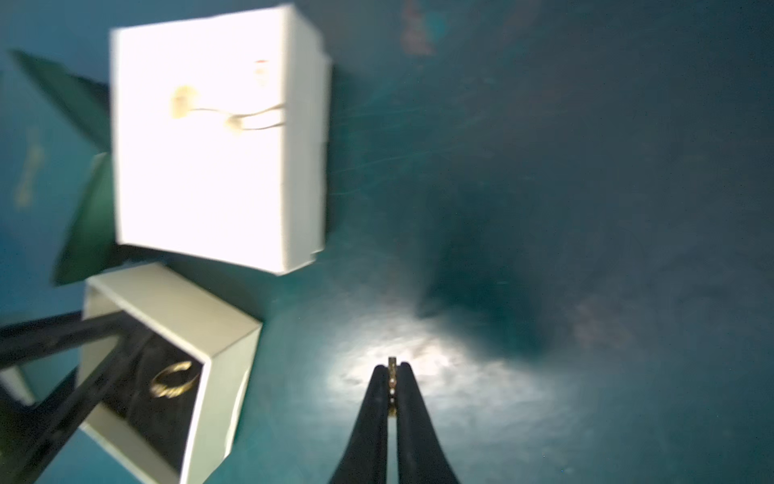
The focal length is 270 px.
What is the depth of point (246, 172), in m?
0.101
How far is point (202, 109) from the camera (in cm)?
10.5
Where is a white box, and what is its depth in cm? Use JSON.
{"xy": [221, 170], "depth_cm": 10.5}
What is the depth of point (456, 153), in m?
0.113
